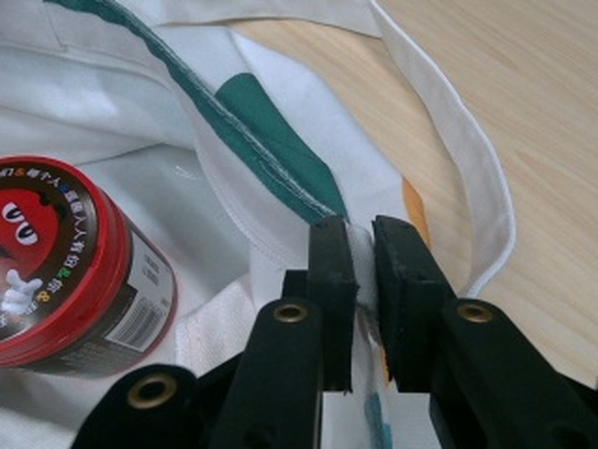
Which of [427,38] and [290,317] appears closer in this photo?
[290,317]

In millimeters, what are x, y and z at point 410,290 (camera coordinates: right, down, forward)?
(21, 12, 75)

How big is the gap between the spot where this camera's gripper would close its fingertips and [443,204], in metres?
0.117

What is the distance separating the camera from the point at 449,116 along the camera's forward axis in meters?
0.225

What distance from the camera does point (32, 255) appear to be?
12.1 cm

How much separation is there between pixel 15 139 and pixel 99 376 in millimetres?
126

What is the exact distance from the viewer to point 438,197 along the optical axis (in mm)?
212

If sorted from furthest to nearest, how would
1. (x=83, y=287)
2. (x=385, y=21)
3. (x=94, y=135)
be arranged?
(x=385, y=21) → (x=94, y=135) → (x=83, y=287)

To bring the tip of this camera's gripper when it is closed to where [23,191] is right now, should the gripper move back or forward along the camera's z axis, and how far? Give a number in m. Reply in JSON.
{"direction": "forward", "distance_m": 0.019}

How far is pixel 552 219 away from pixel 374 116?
0.367ft

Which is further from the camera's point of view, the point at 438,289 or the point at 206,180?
the point at 206,180

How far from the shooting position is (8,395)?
17.1 cm

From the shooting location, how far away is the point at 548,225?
8.02 inches

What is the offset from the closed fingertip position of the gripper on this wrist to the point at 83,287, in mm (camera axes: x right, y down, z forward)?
(-77, 11, 8)

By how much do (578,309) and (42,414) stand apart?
0.788ft

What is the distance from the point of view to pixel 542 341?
0.180 m

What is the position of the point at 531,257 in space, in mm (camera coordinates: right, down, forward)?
(117, 16, 197)

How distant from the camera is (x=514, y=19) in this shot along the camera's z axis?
0.268 meters

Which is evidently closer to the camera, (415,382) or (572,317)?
(415,382)

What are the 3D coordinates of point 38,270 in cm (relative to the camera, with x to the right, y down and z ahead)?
(-7.4, 1.3, 12.0)

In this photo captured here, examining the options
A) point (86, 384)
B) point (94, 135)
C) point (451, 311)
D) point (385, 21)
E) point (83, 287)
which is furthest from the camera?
point (385, 21)

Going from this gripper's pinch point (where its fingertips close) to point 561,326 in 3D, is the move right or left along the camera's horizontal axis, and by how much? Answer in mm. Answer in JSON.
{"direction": "right", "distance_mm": 107}

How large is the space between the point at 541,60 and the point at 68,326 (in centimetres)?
29.3

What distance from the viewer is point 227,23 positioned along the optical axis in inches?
10.62

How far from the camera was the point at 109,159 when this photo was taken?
0.224 meters

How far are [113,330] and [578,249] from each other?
21.5 cm

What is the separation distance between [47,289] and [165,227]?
91mm
